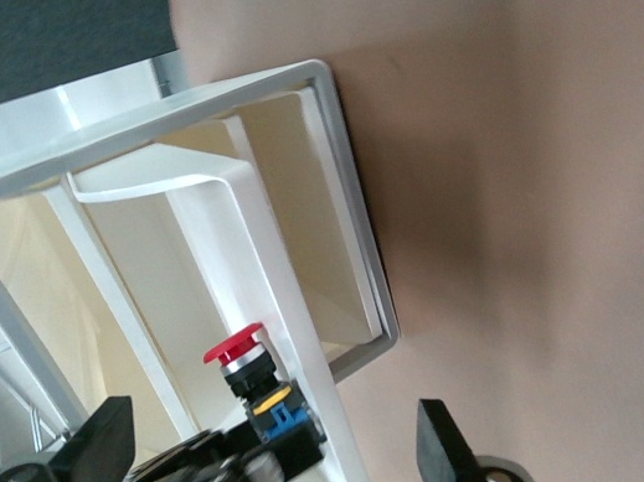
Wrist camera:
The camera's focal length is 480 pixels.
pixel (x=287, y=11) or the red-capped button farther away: pixel (x=287, y=11)
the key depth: not visible
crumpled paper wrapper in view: false
